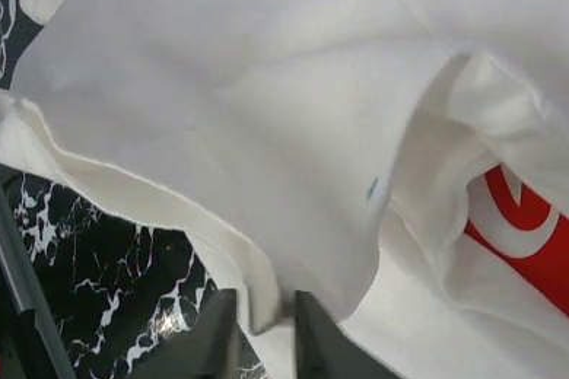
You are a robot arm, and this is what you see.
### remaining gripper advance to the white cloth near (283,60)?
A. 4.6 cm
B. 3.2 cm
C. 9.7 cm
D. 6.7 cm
C. 9.7 cm

